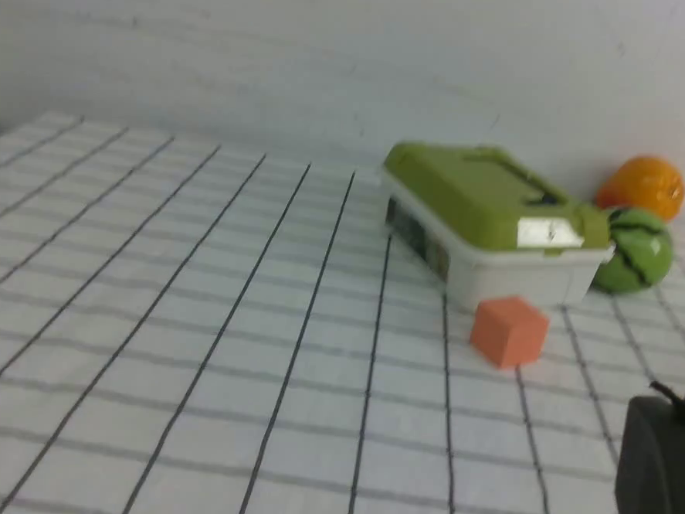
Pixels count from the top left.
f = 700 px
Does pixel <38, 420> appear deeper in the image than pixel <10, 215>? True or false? False.
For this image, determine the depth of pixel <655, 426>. The camera is 97 mm from pixel <655, 426>.
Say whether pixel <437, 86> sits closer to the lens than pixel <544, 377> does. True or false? False.
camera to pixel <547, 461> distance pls Looks like 383 mm.
